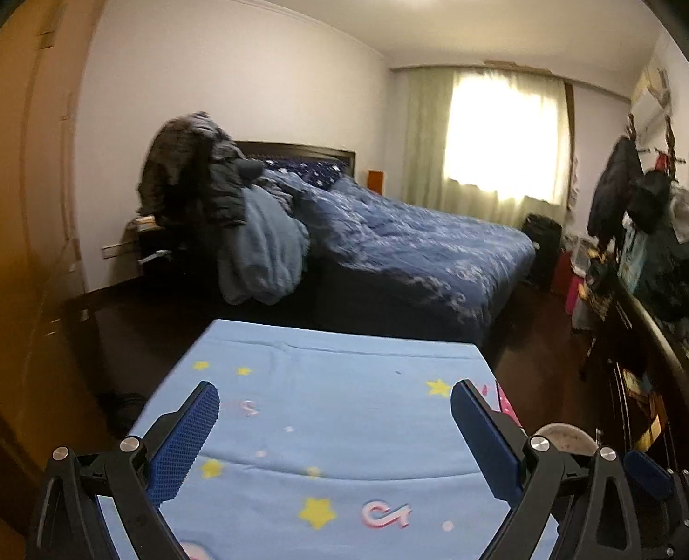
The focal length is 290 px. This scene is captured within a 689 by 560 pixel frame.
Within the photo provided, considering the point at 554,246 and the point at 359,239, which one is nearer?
the point at 359,239

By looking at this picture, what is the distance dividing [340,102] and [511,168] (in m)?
2.01

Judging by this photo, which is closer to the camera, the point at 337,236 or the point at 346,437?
the point at 346,437

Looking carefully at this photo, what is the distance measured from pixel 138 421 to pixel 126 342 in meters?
1.30

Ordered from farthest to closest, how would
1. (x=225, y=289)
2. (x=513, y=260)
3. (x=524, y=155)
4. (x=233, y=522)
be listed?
1. (x=524, y=155)
2. (x=513, y=260)
3. (x=225, y=289)
4. (x=233, y=522)

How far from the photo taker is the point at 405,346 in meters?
0.55

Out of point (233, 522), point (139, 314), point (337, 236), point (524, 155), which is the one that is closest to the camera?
point (233, 522)

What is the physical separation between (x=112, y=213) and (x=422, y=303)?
80.33 inches

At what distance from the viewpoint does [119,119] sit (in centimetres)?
128.1

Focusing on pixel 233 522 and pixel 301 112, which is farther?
pixel 301 112

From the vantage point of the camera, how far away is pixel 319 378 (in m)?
0.43

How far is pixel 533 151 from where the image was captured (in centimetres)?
239.5

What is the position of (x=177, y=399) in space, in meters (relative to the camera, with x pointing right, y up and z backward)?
(-0.246, -0.172, -0.341)

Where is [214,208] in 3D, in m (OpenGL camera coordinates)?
(-0.352, 0.202, -0.712)

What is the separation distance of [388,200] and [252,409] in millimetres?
2686

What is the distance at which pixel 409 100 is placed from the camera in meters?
3.14

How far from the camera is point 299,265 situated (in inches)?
37.21

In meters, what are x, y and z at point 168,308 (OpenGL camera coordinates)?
(-1.134, -0.167, -1.586)

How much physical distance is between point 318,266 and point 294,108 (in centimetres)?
210.7

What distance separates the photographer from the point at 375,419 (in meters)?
0.36

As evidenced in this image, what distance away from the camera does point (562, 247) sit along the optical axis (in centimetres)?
231.6

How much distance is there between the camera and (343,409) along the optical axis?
0.37m

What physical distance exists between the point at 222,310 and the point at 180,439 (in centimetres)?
87.8
